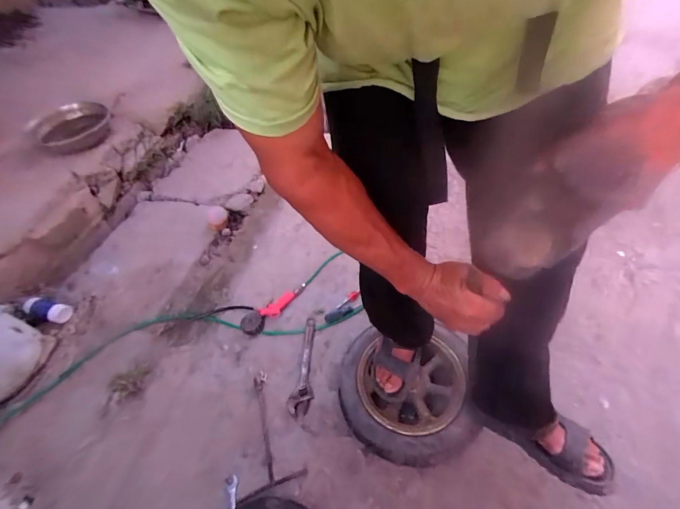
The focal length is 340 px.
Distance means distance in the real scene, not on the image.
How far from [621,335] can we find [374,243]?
0.989 meters

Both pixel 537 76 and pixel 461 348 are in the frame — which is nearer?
pixel 537 76

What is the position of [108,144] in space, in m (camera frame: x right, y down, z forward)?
(-1.166, -0.553, 1.711)

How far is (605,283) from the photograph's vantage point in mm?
1089

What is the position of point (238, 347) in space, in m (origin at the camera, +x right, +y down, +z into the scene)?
(-0.337, 0.309, 1.127)

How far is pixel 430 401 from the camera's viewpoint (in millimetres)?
912

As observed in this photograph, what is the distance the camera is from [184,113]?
2005 mm

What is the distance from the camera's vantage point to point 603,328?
1.000m

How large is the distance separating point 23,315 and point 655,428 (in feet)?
6.582

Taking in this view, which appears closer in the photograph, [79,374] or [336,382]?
[336,382]

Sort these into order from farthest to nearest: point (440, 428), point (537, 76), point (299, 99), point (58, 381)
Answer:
1. point (58, 381)
2. point (440, 428)
3. point (537, 76)
4. point (299, 99)

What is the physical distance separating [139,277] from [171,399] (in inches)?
24.42

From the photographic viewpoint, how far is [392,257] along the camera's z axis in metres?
0.449

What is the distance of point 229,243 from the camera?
1436 mm

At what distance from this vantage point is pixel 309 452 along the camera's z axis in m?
0.912

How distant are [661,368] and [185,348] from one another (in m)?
1.396

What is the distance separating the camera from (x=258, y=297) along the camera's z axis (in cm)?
122.9

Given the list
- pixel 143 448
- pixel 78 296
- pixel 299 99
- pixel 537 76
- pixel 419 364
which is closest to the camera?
pixel 299 99

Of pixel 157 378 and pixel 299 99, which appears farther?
pixel 157 378

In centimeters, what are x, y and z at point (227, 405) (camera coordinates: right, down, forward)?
(-33.9, 45.4, 101.8)

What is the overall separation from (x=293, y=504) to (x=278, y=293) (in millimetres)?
618

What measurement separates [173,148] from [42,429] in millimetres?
1418

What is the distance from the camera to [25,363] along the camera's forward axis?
1.142 meters
